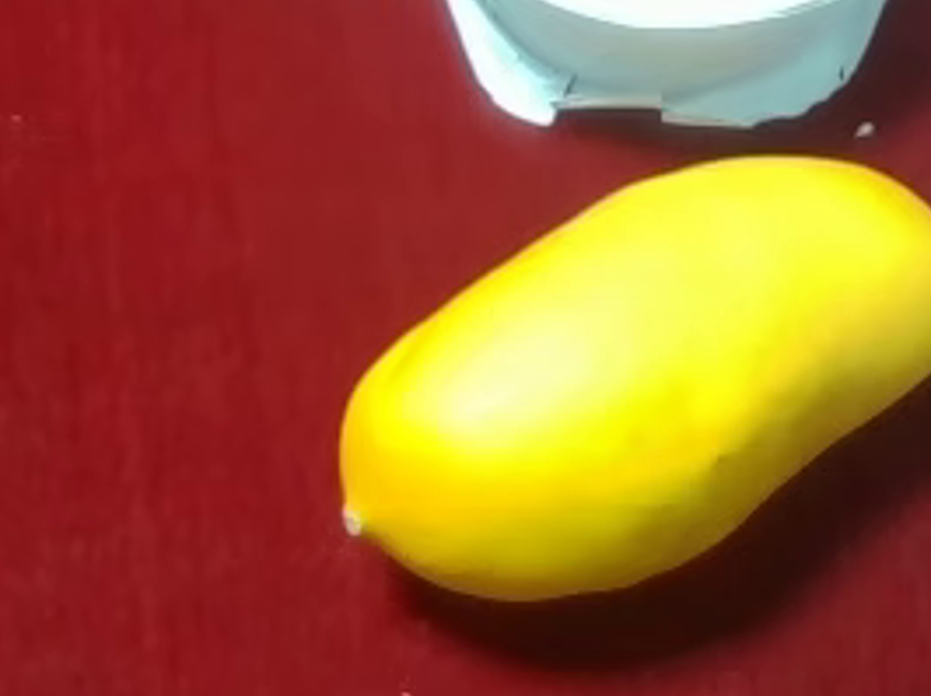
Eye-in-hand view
How wide should I open the fingers to get around the yellow mango? About 2.3 inches
What is the distance between the camera and the yellow mango? About 13.4 inches
What does the yellow mango measure lengthwise? About 4.4 inches
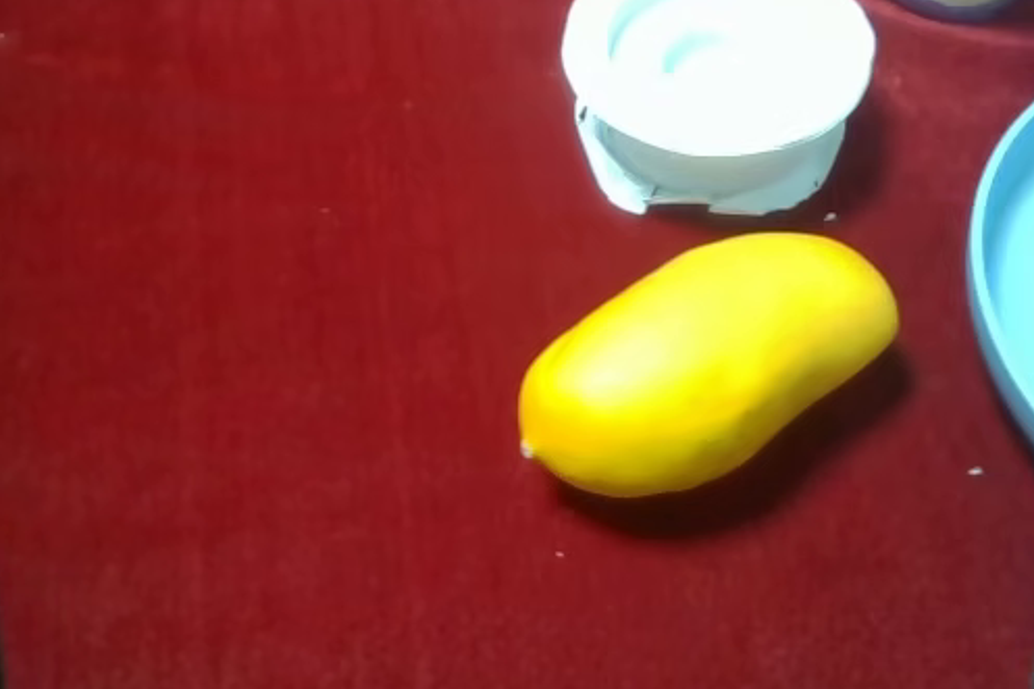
What is the distance between the camera and the yellow mango? About 13.5 inches
